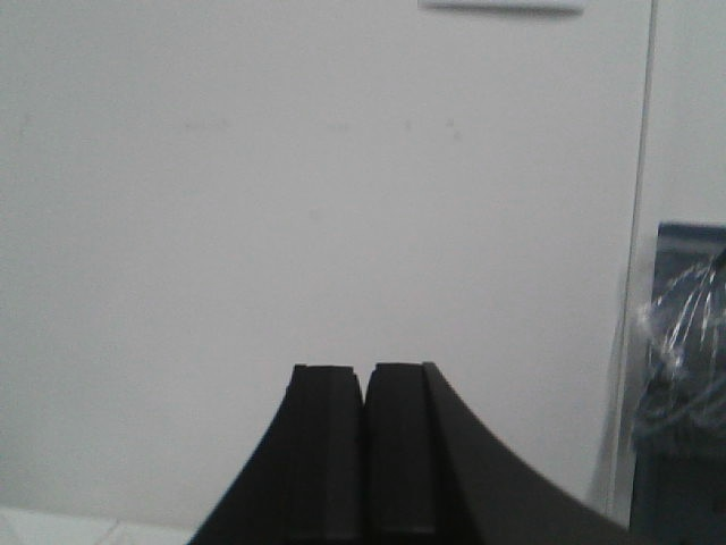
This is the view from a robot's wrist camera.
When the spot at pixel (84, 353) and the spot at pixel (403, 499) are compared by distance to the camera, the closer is the spot at pixel (403, 499).
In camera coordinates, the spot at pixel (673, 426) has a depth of 70.1 cm.
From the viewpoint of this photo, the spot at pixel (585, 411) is 78.4 cm away.
